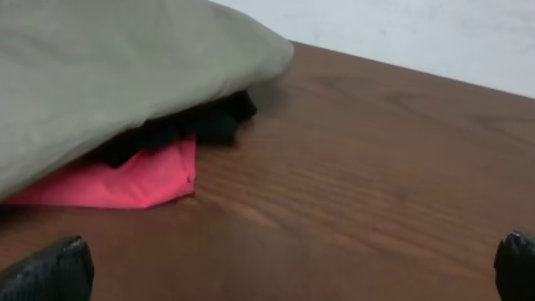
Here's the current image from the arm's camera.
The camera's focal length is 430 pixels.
(1) How far does the arm still need to advance before the fingertips are even with the khaki shorts at (15, 64)? Round it.
Solution: 0.19 meters
(2) How far left or right should I steer the arm to line up with the khaki shorts at (15, 64)? Round it.
Solution: 0.18 meters to the left
